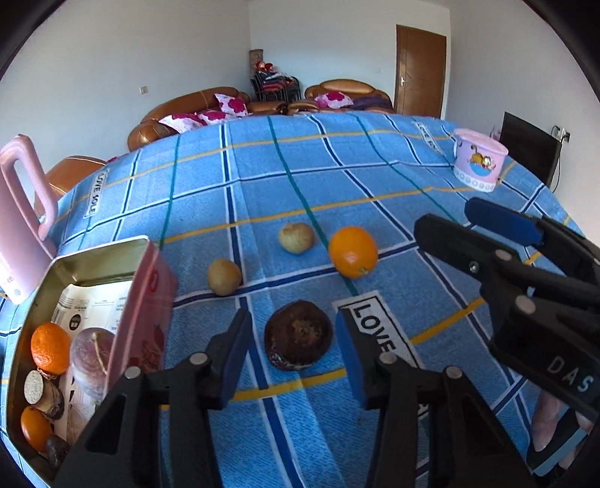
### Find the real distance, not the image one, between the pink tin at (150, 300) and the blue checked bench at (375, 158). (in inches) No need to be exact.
~13 in.

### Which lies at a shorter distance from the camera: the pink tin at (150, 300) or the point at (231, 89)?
The pink tin at (150, 300).

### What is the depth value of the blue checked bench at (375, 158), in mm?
~314 mm.

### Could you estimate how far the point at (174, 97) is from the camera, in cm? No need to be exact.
~201 cm.

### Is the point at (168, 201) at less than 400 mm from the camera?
Yes.

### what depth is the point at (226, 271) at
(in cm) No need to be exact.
~16 cm.

